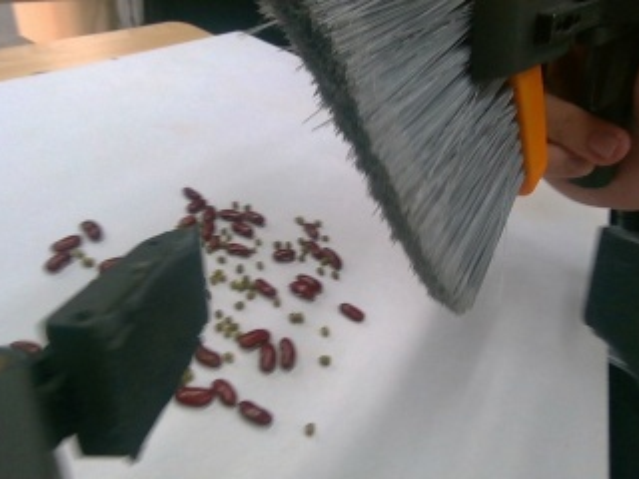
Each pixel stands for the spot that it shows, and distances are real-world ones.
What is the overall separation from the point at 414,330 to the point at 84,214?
21.2cm

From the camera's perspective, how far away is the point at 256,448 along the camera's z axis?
0.188 m

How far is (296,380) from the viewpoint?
0.708ft

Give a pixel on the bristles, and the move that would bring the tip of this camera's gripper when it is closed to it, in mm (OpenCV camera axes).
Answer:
[418, 128], offset (7, -36, -3)

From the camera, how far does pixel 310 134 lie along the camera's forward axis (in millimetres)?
413

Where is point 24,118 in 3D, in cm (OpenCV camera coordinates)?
(-22.0, -9.1, 34.0)

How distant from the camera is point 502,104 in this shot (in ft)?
0.454

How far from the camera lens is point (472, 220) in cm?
14.1

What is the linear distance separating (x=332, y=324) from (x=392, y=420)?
6.2cm

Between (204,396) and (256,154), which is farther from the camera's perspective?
(256,154)

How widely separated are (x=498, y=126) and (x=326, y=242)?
17.3 cm

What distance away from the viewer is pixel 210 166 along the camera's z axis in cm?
34.0

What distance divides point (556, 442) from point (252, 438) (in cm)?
15.3

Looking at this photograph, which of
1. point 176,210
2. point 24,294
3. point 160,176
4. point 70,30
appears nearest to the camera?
point 24,294

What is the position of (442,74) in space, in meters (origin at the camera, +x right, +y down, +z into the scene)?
(0.033, -0.044, 0.112)

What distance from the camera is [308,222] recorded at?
31.1 cm

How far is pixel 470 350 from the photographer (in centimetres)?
25.1

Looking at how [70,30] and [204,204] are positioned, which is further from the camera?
[70,30]
